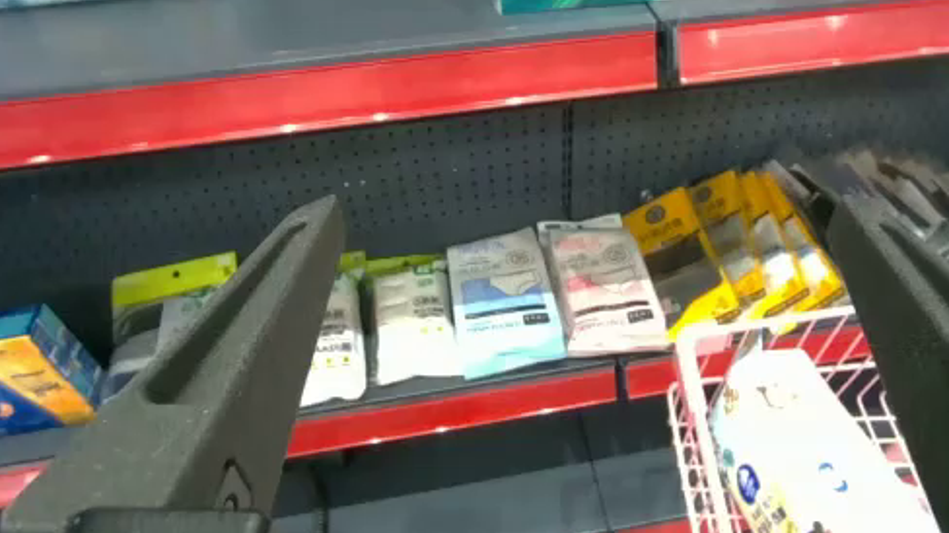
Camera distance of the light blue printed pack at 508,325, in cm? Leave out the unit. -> 71.4
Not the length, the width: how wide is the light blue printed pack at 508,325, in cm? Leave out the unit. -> 11.4
